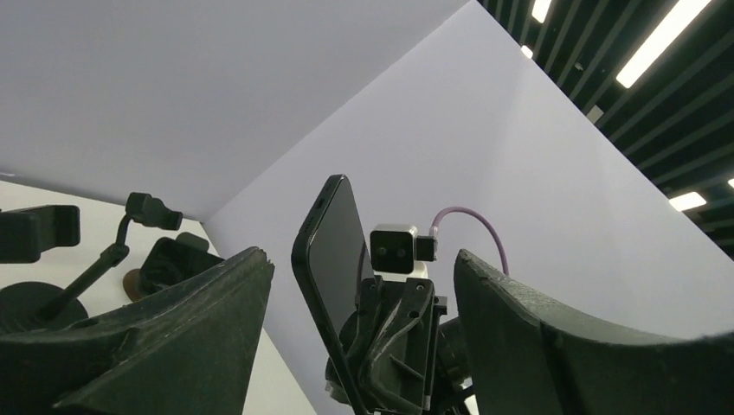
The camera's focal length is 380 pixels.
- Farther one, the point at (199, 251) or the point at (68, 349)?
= point at (199, 251)
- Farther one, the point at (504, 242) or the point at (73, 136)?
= point at (504, 242)
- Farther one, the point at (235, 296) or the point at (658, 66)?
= point at (658, 66)
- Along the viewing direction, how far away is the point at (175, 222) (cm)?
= 48
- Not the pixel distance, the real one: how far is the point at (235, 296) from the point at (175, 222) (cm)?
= 43
